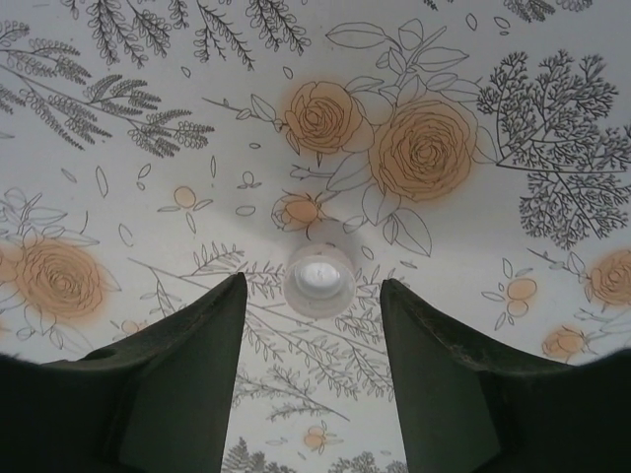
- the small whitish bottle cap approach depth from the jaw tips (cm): 1.4
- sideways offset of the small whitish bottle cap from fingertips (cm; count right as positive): 0.2
